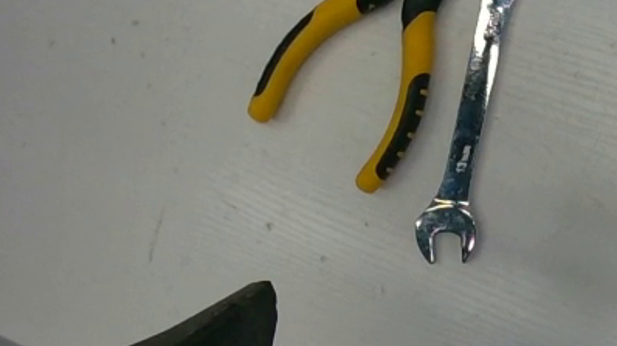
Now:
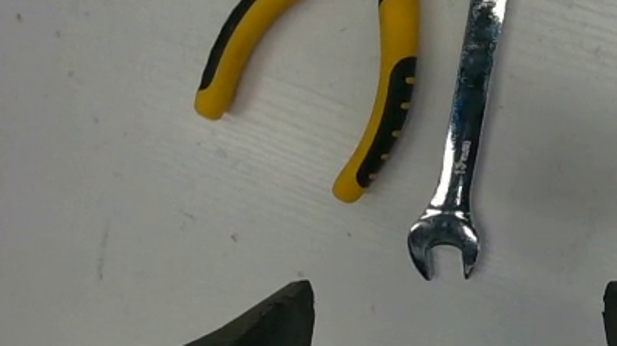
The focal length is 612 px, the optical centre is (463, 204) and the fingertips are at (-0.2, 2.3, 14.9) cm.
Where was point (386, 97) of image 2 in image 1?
[404, 104]
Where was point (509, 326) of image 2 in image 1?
[499, 307]
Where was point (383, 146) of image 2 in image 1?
[399, 145]
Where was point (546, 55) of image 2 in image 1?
[535, 77]
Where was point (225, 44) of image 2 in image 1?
[278, 61]
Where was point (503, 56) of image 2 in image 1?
[499, 77]
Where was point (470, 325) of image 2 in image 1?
[466, 305]
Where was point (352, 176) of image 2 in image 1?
[372, 168]
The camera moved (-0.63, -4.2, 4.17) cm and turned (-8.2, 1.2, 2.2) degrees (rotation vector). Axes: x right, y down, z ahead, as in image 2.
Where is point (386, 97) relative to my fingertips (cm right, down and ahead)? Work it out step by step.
Match in image 1: (404, 104)
Lens distortion: small
With the camera's turn undone = (404, 104) rotated by (8.2, -1.2, -2.2) degrees = (383, 14)
Parallax in y = 14 − 97 = -83 px
Pixels from centre = 14 − 204 = -190 px
Depth = (focal length × move down − pixels from centre × move ahead) ÷ parallax = (612 × (-4.2) − (-190) × 4.17) ÷ (-83) = (-2570.4 − (-792.3)) ÷ (-83) = -1778.1 ÷ (-83) = 21.4 cm
Right of the camera = (x − centre x) × depth ÷ focal length = (386 − 463) × 21.4 ÷ 612 = -2.7 cm
Down from the camera = (y − centre y) × depth ÷ focal length = (97 − 204) × 21.4 ÷ 612 = -3.7 cm
Offset = (right, down, depth) − fingertips = (-2.7, -3.7, 21.4) − (-0.2, 2.3, 14.9) = (-2.5, -6.0, 6.5) cm
If I closed now, would that point be between the fingertips? no
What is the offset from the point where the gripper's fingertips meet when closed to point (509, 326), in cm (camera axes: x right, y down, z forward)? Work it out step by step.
Match in image 1: (499, 307)
Lens distortion: small
With the camera's turn undone = (499, 307) rotated by (8.2, -1.2, -2.2) degrees = (488, 217)
Parallax in y = 217 − 326 = -109 px
Pixels from centre = 217 − 204 = 13 px
Depth = (focal length × move down − pixels from centre × move ahead) ÷ parallax = (612 × (-4.2) − 13 × 4.17) ÷ (-109) = (-2570.4 − 54.21) ÷ (-109) = -2624.61 ÷ (-109) = 24.1 cm
Right of the camera = (x − centre x) × depth ÷ focal length = (509 − 463) × 24.1 ÷ 612 = 1.8 cm
Down from the camera = (y − centre y) × depth ÷ focal length = (326 − 204) × 24.1 ÷ 612 = 4.8 cm
Offset = (right, down, depth) − fingertips = (1.8, 4.8, 24.1) − (-0.2, 2.3, 14.9) = (2.0, 2.5, 9.2) cm
If I closed now, would that point be between the fingertips? no
